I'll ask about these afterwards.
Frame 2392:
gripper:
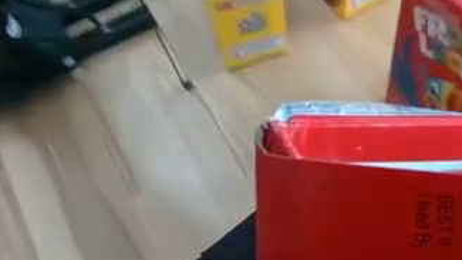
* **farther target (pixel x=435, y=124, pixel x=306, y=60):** pixel x=306, y=60
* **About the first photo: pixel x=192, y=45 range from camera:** 0.327 m
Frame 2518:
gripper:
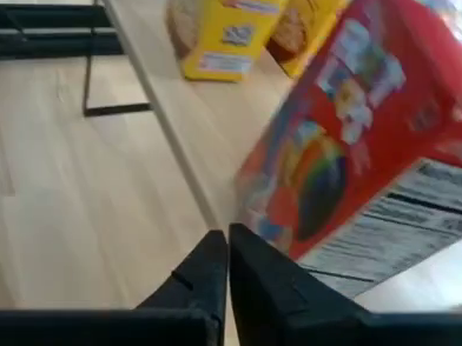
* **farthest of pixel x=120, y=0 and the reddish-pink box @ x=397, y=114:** pixel x=120, y=0
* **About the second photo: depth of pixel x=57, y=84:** 0.403 m
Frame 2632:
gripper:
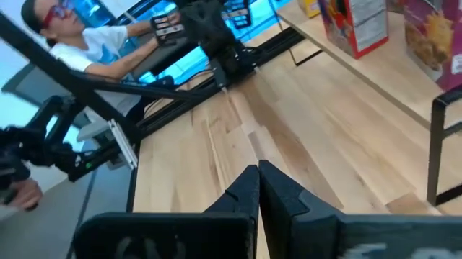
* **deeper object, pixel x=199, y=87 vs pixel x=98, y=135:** pixel x=98, y=135
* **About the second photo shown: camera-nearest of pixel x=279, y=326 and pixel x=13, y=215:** pixel x=279, y=326
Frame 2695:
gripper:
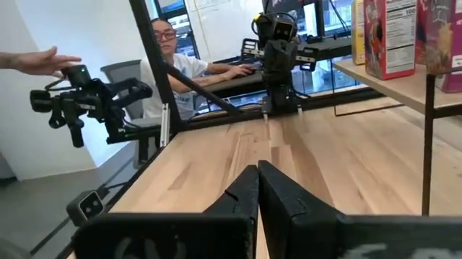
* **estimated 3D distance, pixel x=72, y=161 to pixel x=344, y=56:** 3.361 m
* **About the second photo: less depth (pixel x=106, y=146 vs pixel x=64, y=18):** pixel x=106, y=146
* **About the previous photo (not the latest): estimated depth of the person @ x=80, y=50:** 1.116 m
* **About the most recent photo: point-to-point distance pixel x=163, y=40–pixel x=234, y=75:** 0.468 m
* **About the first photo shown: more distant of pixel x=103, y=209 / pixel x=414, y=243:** pixel x=103, y=209
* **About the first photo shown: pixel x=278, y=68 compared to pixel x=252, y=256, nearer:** pixel x=252, y=256
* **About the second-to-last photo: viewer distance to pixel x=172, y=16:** 0.433 m
